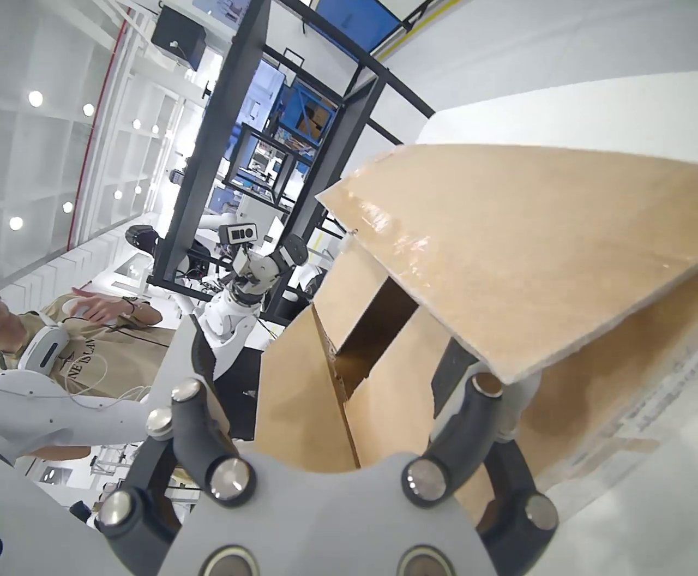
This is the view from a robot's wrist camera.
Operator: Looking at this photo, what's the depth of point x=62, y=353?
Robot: Around 684 mm.
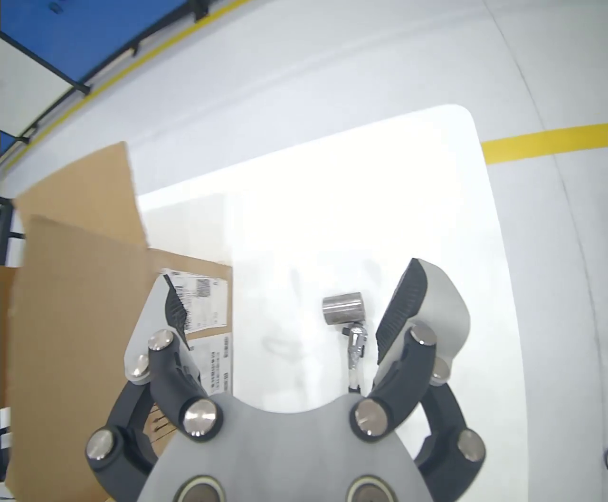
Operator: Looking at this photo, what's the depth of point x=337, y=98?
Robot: Around 1089 mm.
